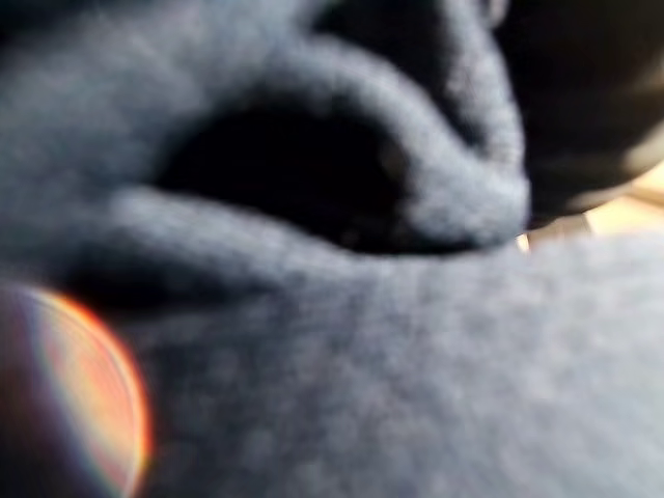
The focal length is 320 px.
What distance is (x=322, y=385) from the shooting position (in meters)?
0.06

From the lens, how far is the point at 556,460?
51 millimetres

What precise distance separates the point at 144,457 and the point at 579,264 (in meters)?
0.09

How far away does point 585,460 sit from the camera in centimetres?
5.0

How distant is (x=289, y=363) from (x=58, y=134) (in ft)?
0.21

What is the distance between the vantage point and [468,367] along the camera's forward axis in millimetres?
62

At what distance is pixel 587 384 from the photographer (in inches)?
1.91

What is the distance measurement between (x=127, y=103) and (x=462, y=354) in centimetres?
8.4

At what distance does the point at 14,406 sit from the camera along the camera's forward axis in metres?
0.06

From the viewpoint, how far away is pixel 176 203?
2.21 inches

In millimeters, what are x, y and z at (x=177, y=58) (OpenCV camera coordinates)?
(-33, -42, 66)

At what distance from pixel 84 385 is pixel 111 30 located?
0.07 metres

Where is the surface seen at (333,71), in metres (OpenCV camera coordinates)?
(-0.001, -0.038, 0.063)

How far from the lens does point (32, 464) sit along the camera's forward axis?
0.179 feet

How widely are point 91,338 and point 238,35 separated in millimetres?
68

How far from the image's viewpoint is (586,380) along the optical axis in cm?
4.8

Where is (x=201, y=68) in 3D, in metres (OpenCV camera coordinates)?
(-0.028, -0.041, 0.067)
